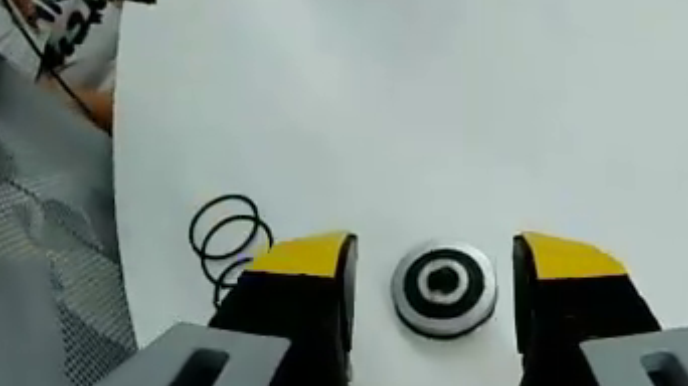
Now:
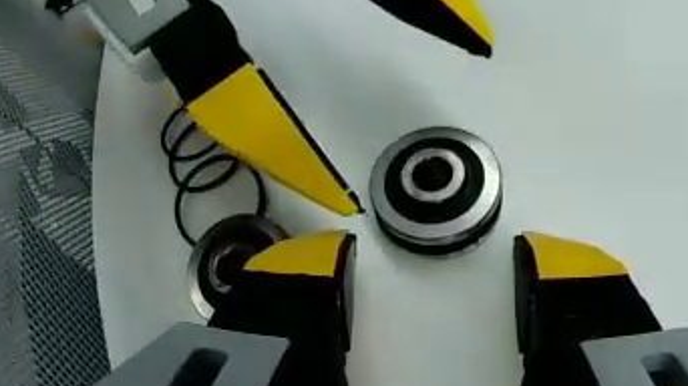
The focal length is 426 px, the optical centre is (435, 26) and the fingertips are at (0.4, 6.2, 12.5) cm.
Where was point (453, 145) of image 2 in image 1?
[459, 257]
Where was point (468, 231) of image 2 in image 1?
[472, 323]
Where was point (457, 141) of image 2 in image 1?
[463, 253]
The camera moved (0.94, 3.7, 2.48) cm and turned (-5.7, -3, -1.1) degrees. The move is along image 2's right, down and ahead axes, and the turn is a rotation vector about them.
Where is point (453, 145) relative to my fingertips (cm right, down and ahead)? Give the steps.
Match in image 1: (459, 257)
Lens distortion: too large to triangulate
Depth by eye ≈ 13.4 cm
Right of the camera ≈ 0.6 cm
Down from the camera ≈ 3.9 cm
Offset = (right, down, depth) - fingertips = (0.6, 3.9, 13.4) - (0.4, 6.2, 12.5) = (0.2, -2.3, 0.9) cm
Would closing now pinch that exact spot? no
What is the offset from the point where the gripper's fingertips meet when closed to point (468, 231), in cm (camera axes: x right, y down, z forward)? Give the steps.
Match in image 1: (472, 323)
Lens distortion: too large to triangulate
Depth by eye ≈ 11.5 cm
Right of the camera ≈ 1.0 cm
Down from the camera ≈ 6.1 cm
Offset = (right, down, depth) - fingertips = (1.0, 6.1, 11.5) - (0.4, 6.2, 12.5) = (0.6, -0.1, -1.0) cm
Would closing now pinch that exact spot? yes
